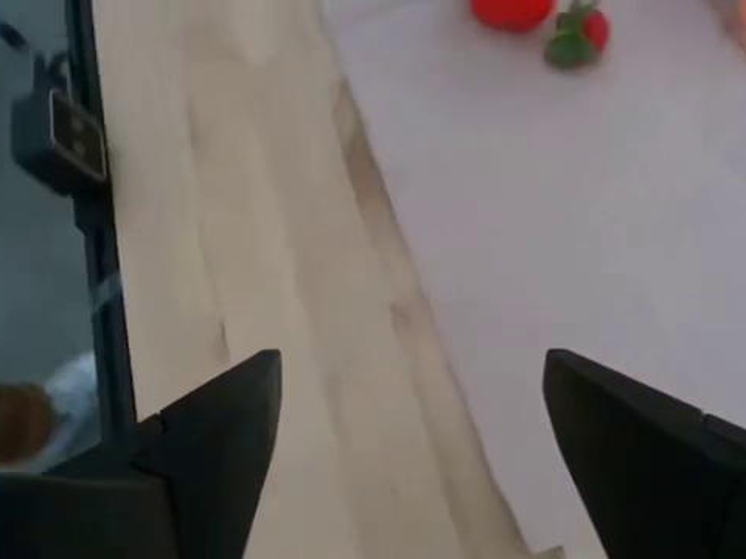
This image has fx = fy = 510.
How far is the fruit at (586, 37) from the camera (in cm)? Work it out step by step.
Actual span ≈ 3.0 cm
Edge pixels: (557, 27), (605, 44)
Span in the image = √((605 − 557)² + (44 − 27)²) = 51 px
Distance from the camera = focal length × actual span / span in the image = 510 × 3.0 / 51 = 30.0 cm
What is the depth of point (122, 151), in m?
0.335
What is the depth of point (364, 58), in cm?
33.4
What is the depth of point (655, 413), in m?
0.075
